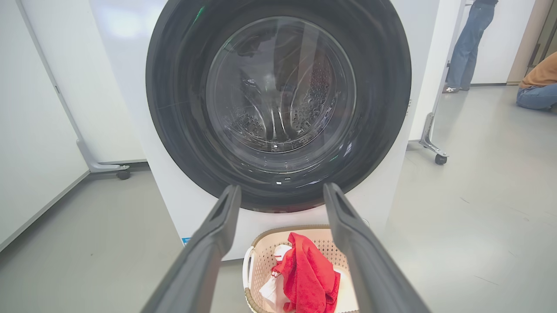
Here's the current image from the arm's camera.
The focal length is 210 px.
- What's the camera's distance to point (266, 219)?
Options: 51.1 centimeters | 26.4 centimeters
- 51.1 centimeters
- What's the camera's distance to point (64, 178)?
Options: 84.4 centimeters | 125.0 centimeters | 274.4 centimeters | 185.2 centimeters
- 84.4 centimeters
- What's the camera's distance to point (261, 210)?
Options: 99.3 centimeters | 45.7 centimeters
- 45.7 centimeters
